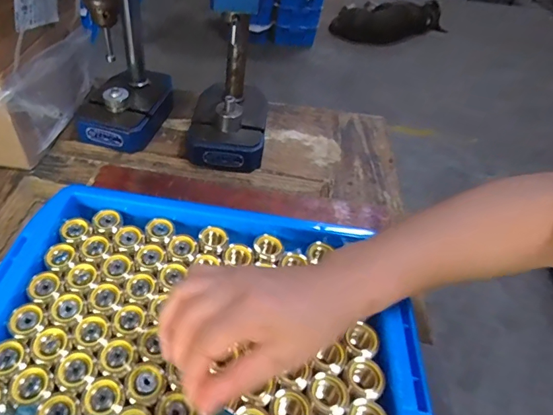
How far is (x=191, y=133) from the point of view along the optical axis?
624mm

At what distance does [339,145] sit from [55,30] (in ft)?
1.664

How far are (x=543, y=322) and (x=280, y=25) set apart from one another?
5.196 ft

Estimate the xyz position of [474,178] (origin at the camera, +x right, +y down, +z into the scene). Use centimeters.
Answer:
(73.0, -11.1, 161.5)

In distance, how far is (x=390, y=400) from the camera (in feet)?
1.071

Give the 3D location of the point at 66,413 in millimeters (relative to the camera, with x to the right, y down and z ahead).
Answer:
(-154, 151, 281)

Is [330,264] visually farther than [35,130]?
No

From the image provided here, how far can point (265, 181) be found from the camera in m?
0.638

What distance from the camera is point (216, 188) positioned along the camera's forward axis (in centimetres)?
57.7

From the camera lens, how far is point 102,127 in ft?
1.968

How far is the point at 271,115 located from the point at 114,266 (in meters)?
0.470

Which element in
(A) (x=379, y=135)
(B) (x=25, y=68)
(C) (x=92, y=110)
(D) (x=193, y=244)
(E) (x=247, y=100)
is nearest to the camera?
(D) (x=193, y=244)

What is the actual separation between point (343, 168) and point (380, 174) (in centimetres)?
6.0

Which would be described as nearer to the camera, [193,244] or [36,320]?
[36,320]

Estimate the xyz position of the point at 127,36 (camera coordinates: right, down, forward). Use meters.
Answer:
(-0.249, -0.286, 0.626)

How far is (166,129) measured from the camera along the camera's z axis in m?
0.695

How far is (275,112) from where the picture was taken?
2.493 feet

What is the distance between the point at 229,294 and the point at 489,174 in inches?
64.30

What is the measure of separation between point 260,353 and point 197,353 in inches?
1.47

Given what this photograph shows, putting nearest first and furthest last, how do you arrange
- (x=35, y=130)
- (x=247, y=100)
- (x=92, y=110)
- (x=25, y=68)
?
(x=25, y=68) < (x=35, y=130) < (x=92, y=110) < (x=247, y=100)

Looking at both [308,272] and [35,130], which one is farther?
[35,130]

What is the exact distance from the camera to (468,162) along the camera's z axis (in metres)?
1.631

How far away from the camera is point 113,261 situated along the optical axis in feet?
1.190
